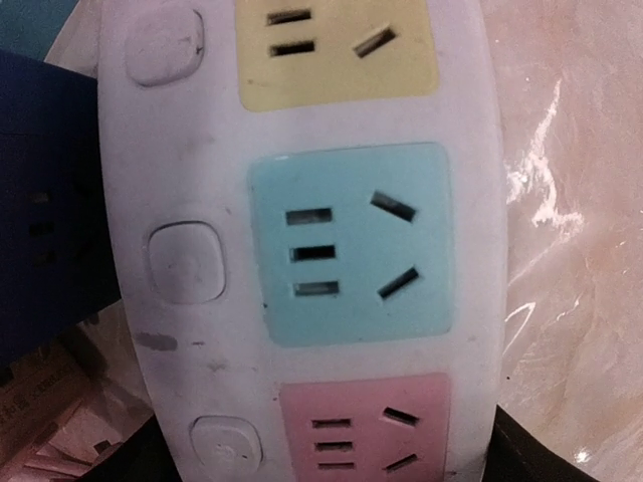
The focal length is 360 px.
**The strip located at (472, 201) and the surface at (546, 260): which one is nearer to the camera? Answer in JSON.**
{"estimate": "strip located at (472, 201)"}

**what depth is the surface at (151, 379) at
I need it in mm. A rough figure will do. Answer in JSON.**
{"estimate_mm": 62}

**How much distance lies between the surface at (478, 87) and the surface at (377, 219), point to point, in mm? A rough figure will do. Answer in JSON.**
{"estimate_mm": 28}

**depth of the surface at (198, 176)
I need it in mm. A rough figure will do. Answer in JSON.**
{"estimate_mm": 54}

**Which is the more faraway one, the surface at (377, 219) or the surface at (530, 396)? Answer in JSON.**
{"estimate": "surface at (530, 396)"}

**Is the gap between the camera and the surface at (478, 87) smaller than 30 millimetres? Answer in JSON.**
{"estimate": false}

**Tell me the distance from the viewpoint to the surface at (489, 369). I need it in mm. A rough figure will do. Answer in JSON.**
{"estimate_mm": 59}

**Kindly provide the distance between the surface at (530, 396) and the strip located at (472, 201). I need it in mm. A rough figure will do. Answer in JSON.**
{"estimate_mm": 81}

